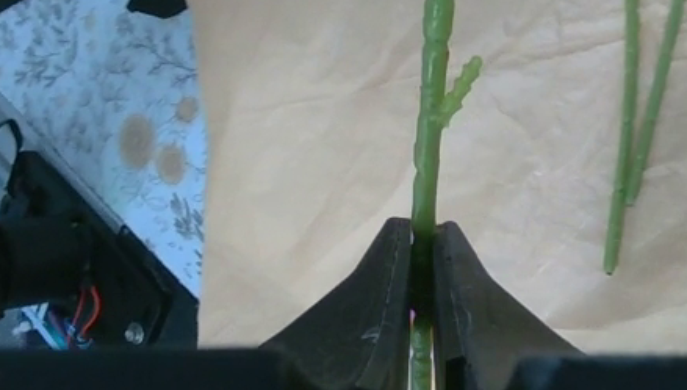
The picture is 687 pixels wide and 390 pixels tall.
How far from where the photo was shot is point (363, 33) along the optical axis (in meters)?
0.371

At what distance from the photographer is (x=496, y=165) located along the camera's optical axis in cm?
33.0

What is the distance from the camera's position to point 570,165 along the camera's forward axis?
0.308m

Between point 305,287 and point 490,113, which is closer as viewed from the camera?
point 490,113

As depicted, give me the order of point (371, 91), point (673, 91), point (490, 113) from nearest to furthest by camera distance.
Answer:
point (673, 91)
point (490, 113)
point (371, 91)

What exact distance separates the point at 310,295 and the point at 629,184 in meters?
0.195

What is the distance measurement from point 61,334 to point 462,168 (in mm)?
362

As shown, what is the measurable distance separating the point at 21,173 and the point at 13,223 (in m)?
0.095

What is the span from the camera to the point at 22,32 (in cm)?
57.7

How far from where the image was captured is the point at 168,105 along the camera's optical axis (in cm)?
47.6

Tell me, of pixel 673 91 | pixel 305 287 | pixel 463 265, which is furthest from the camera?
pixel 305 287

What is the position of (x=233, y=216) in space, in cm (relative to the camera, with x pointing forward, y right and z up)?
(43.8, -6.7, -1.3)

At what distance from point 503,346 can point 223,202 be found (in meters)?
0.377

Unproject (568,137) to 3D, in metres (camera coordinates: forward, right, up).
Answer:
(0.308, 0.106, 0.027)

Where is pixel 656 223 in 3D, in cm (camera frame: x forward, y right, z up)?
(28.5, 13.8, -1.3)

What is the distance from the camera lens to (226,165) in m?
0.441

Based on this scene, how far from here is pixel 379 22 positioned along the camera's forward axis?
0.364m

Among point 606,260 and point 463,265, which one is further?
point 606,260

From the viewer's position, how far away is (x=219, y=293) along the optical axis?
44.6 centimetres

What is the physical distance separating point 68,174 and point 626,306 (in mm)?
422

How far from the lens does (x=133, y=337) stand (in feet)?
1.590

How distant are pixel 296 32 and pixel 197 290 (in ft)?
0.596

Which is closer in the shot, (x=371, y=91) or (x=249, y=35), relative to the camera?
(x=371, y=91)
